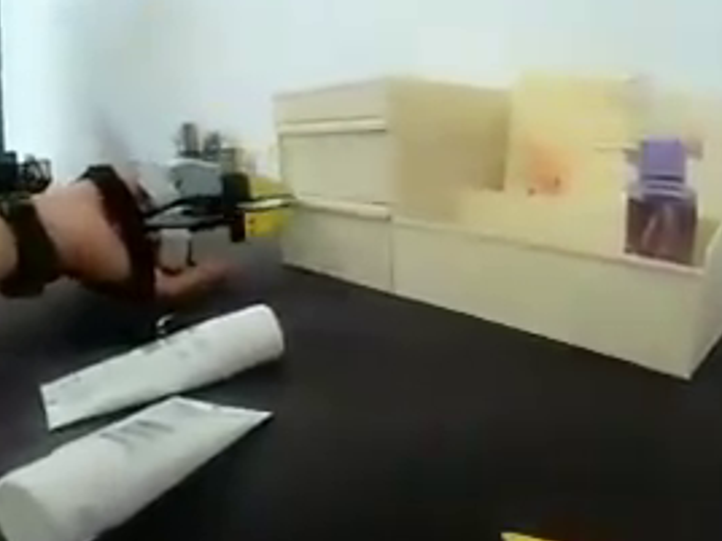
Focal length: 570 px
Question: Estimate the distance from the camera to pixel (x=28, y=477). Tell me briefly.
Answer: Around 12.5 cm.

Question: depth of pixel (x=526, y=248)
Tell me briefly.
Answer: Around 31.0 cm.

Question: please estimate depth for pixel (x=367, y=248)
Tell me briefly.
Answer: Roughly 41.1 cm from the viewpoint.

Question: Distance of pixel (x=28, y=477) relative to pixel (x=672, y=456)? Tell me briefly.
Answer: Roughly 21.5 cm.

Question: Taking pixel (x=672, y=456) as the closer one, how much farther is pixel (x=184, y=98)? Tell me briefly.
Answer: 78.7 cm.

